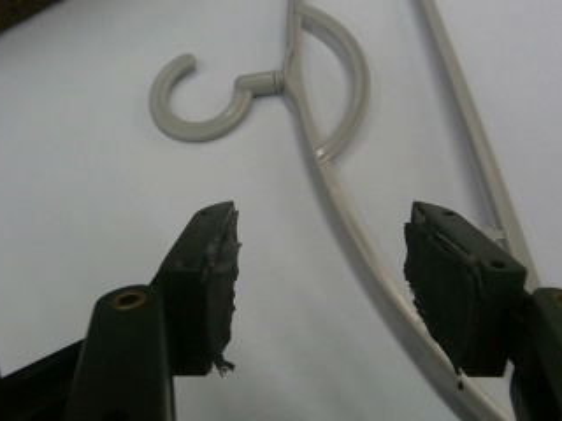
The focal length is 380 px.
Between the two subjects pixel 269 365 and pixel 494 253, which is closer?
pixel 494 253

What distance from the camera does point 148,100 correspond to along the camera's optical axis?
9.57 inches

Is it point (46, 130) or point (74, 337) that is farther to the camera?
point (46, 130)

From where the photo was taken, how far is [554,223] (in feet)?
0.647

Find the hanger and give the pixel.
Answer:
(259,83)

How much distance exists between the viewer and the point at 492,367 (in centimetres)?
7.4

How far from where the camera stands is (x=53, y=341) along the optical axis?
19.5 centimetres

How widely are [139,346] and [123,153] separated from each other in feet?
0.647

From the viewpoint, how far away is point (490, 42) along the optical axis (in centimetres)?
24.4

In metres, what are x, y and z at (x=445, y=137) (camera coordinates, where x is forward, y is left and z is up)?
(0.221, -0.096, 0.043)

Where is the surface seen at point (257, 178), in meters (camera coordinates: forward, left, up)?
(0.220, 0.013, 0.019)

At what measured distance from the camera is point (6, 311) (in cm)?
20.3

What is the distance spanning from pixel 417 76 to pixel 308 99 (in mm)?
71

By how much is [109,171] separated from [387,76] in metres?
0.180

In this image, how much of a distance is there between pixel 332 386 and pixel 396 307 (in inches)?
1.89

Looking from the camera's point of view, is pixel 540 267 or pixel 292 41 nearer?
pixel 540 267

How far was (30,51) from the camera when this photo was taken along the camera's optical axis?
26.7cm

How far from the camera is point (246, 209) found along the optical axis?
0.213 m
